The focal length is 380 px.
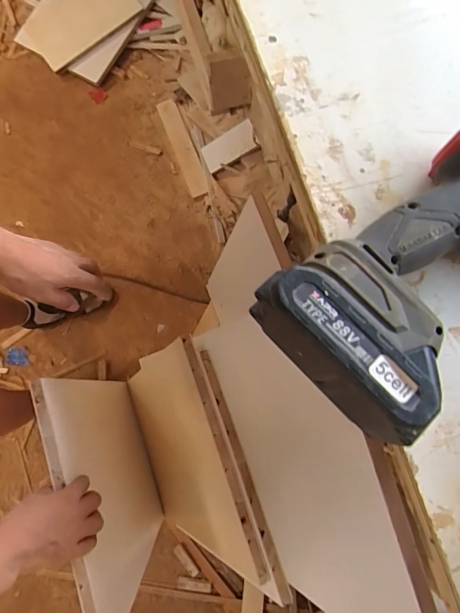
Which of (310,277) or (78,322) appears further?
(78,322)

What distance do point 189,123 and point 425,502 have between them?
1.181 metres

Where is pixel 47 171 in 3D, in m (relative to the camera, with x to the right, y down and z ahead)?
(-0.568, -0.421, 1.191)

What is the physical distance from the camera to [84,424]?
0.889 m

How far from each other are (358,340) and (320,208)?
137 mm

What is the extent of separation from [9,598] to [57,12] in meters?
1.756

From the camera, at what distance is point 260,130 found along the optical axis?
598mm

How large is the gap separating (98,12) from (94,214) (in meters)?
0.706

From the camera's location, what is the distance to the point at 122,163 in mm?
1211

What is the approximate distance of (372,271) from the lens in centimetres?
21.4

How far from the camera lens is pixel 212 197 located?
1.122 meters

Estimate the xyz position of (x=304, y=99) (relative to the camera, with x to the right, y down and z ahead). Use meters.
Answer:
(0.063, -0.175, 0.324)

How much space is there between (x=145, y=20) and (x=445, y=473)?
4.973 feet

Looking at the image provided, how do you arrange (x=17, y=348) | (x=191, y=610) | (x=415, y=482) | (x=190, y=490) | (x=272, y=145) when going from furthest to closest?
(x=17, y=348), (x=191, y=610), (x=190, y=490), (x=272, y=145), (x=415, y=482)

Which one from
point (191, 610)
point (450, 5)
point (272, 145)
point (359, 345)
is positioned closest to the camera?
point (359, 345)

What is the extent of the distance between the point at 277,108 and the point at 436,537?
1.117 feet

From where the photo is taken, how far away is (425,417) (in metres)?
0.192

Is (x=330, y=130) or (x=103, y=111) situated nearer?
(x=330, y=130)

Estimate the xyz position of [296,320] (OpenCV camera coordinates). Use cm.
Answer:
(3.6, 0.7, 20.7)

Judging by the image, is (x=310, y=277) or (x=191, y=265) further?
(x=191, y=265)

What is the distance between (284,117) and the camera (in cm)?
32.2

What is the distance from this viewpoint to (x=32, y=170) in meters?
1.191

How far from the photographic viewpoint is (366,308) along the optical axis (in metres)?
0.209
